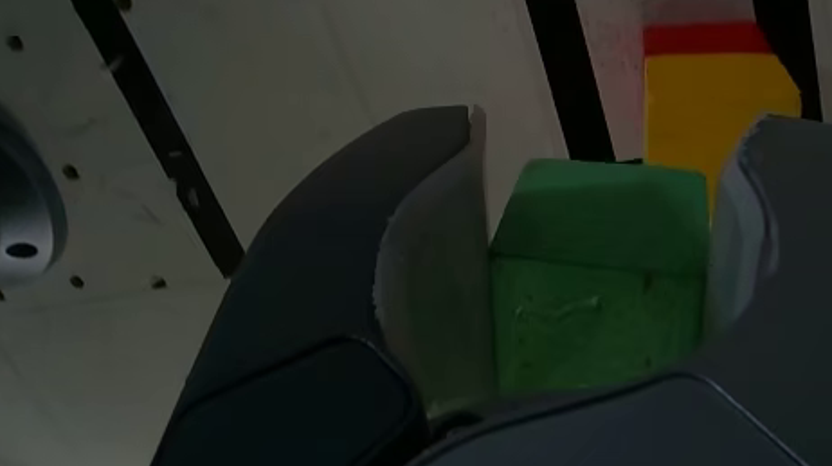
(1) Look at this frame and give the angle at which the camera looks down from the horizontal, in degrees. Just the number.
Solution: 55
